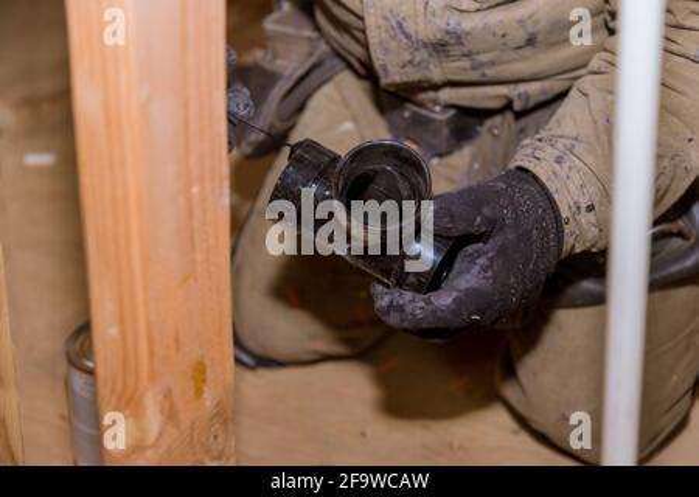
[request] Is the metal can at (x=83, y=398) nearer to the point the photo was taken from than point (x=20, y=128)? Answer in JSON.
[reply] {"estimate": true}
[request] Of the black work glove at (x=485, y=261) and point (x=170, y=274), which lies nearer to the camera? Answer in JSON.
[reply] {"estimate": "point (x=170, y=274)"}
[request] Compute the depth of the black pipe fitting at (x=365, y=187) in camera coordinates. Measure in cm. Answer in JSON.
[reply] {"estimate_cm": 113.0}
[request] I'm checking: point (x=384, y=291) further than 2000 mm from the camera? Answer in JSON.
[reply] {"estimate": false}
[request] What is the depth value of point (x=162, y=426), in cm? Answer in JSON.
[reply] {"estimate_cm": 103.9}
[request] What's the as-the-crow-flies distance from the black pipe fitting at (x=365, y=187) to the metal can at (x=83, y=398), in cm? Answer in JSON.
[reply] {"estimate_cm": 29.2}
